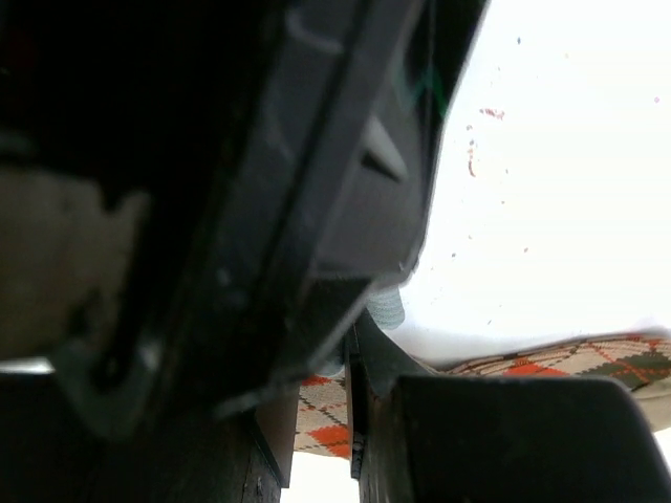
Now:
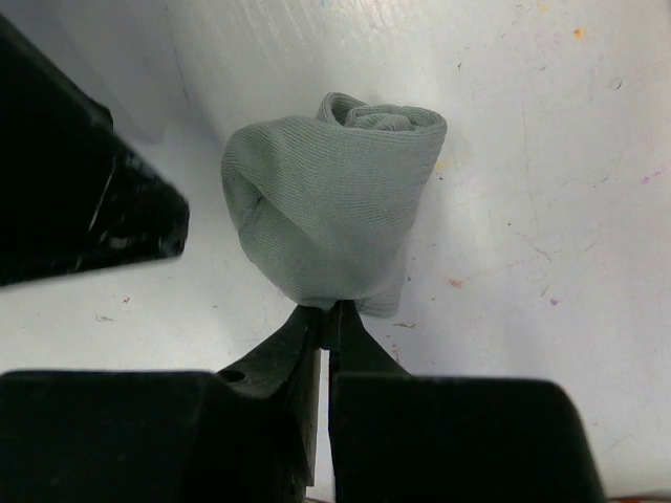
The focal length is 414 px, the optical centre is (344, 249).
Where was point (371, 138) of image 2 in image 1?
out of view
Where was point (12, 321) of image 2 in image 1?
out of view
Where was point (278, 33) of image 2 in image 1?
out of view
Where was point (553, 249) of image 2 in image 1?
out of view
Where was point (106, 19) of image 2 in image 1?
out of view
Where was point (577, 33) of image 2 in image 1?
out of view
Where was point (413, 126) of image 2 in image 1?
out of view
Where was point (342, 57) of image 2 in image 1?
out of view
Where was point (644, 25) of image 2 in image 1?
out of view
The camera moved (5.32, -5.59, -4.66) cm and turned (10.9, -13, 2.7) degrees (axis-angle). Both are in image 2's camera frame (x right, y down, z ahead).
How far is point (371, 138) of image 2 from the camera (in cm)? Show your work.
Same point in image 1: out of view, so can't triangulate
Depth ≈ 10.0 cm
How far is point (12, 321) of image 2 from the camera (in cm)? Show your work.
Same point in image 1: out of view, so can't triangulate
Depth ≈ 17.3 cm
